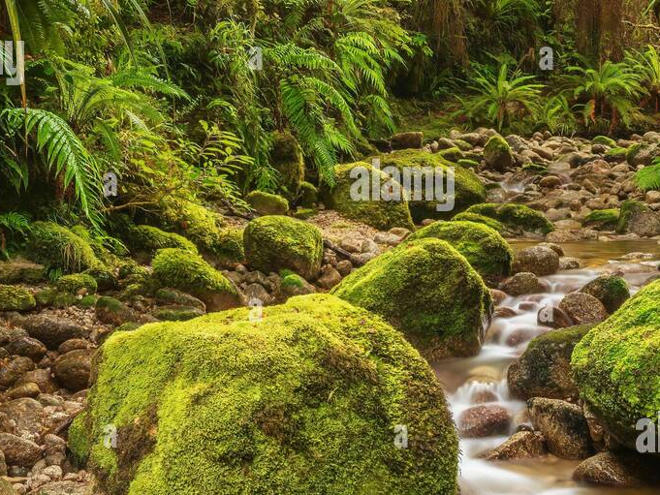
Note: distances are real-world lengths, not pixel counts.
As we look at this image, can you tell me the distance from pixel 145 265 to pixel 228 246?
851 millimetres

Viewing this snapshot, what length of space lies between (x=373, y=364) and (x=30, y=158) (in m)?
3.40

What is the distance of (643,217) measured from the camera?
10.3 metres

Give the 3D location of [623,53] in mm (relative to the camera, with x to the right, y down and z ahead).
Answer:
(5980, -3950, 17735)

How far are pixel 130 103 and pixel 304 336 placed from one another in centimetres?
344

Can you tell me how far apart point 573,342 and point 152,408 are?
2974 mm

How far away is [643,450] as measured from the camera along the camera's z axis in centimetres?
427

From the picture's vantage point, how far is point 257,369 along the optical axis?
11.5ft

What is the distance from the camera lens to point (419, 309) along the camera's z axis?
612 centimetres

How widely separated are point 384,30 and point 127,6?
4.57 metres

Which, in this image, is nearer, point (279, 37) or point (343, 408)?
point (343, 408)

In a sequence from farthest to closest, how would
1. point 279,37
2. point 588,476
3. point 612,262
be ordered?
point 279,37 > point 612,262 > point 588,476

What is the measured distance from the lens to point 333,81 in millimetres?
11503

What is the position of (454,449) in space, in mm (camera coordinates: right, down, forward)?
(500, 814, 3579)

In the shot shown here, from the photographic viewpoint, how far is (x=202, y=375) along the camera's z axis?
3538 mm

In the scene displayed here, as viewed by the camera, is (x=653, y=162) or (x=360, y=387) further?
(x=653, y=162)

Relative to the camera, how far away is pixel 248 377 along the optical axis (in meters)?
3.47

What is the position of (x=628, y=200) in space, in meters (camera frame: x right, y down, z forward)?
(3.82, -0.61, 11.17)

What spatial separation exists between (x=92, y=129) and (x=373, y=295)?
2334 millimetres

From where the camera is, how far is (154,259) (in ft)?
21.2

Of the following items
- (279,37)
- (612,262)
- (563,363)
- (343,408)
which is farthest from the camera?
(279,37)

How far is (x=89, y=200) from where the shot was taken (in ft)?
19.8

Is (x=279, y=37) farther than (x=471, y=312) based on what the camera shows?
Yes
